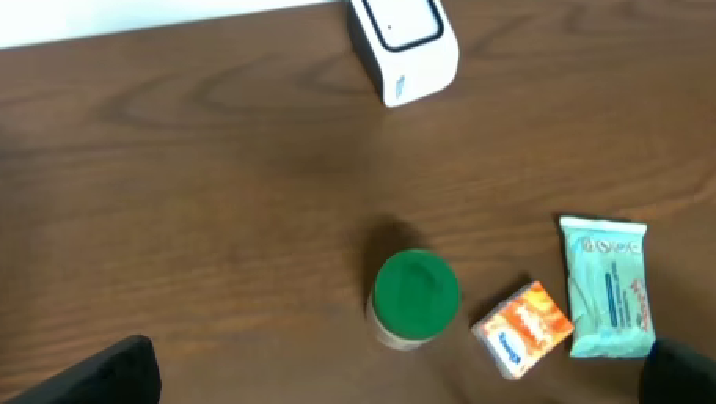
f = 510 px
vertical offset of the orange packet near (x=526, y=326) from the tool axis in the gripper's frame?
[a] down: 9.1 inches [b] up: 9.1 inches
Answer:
[a] down: 9.1 inches
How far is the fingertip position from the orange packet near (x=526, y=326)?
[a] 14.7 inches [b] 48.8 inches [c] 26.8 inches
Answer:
[a] 14.7 inches
